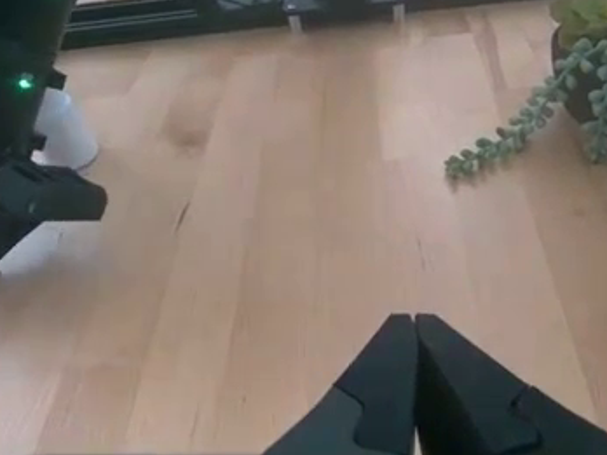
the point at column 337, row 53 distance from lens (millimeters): 551
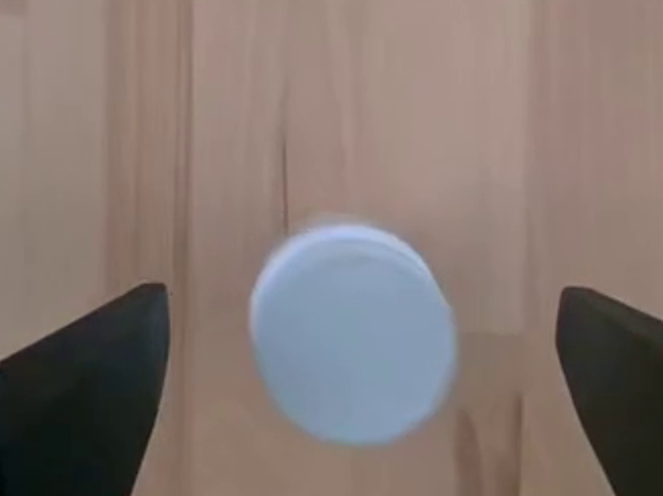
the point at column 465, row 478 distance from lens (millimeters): 198
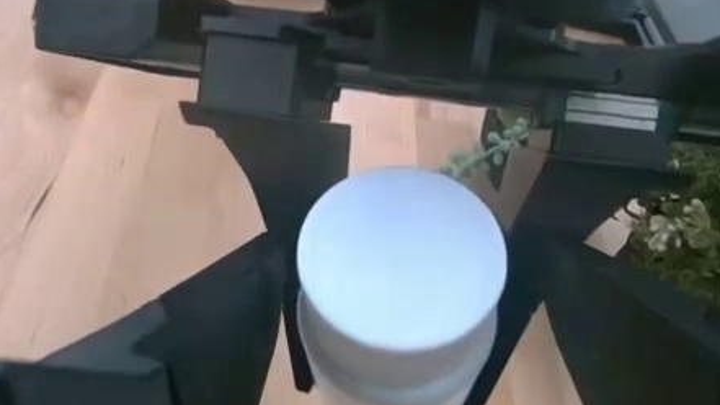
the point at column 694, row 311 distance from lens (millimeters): 73
